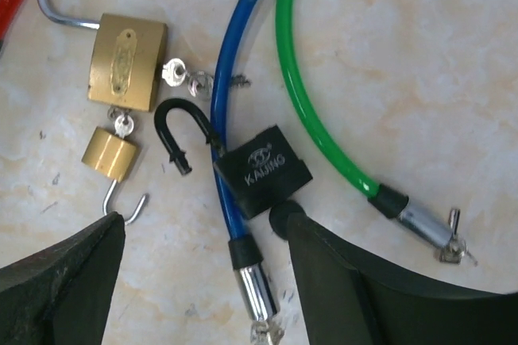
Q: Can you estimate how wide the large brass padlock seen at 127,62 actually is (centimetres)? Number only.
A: 5.2
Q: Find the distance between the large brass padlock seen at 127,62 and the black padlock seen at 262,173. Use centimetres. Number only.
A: 12.9
